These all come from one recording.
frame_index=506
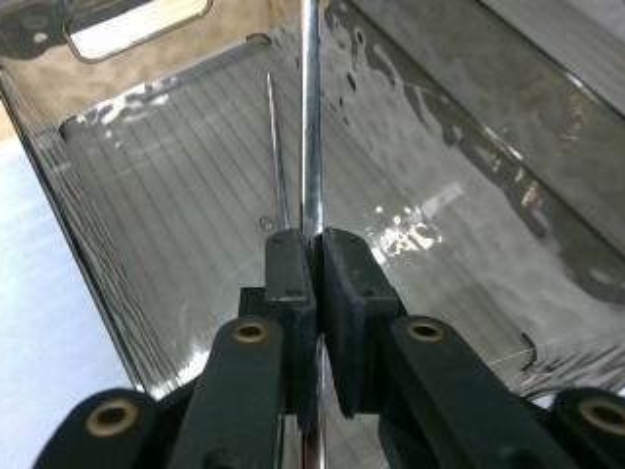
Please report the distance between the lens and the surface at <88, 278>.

Approx. 13.1 cm.

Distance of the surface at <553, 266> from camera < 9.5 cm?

No.

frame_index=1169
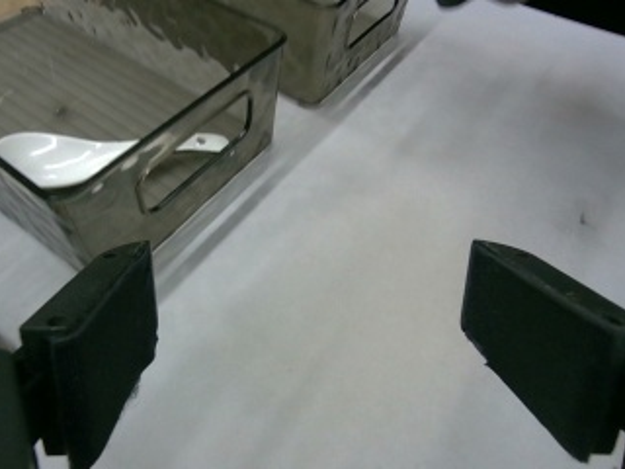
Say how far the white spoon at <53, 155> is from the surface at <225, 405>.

Approx. 16.9 cm.

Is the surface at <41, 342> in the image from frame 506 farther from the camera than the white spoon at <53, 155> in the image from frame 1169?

No.

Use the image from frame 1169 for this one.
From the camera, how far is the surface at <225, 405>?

Approx. 18.9 cm.

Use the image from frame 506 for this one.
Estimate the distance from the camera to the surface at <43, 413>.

Approx. 17.9 cm.

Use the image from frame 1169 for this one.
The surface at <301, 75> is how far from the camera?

Approx. 29.6 cm.

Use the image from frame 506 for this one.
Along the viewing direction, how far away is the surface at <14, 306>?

Approx. 19.8 cm.

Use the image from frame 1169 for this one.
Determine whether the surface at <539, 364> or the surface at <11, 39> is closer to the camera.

The surface at <539, 364>.

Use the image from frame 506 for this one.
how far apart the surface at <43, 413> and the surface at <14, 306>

Approx. 5.6 cm.

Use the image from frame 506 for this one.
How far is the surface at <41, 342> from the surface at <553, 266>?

Approx. 22.6 cm.

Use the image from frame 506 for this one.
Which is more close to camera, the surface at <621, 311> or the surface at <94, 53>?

The surface at <621, 311>.

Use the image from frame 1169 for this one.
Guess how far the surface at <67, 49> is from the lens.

Approx. 31.4 cm.

